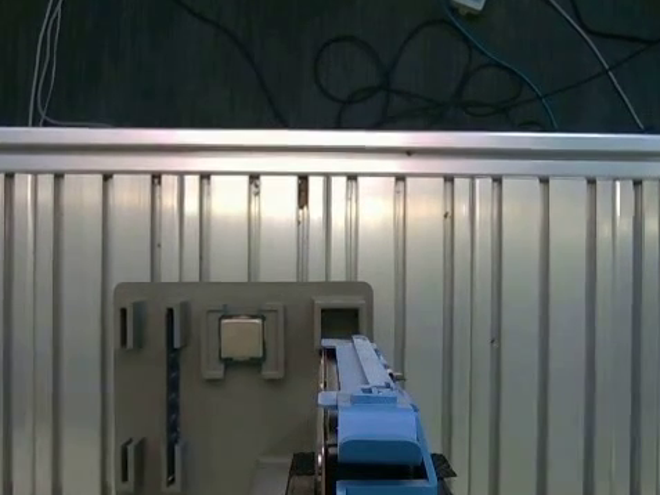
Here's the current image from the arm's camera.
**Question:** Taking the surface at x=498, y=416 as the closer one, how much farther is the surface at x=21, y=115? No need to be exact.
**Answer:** 85 cm

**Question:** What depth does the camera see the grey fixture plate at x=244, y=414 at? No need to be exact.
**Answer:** 43 cm

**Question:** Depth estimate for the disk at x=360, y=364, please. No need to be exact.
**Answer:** 19 cm

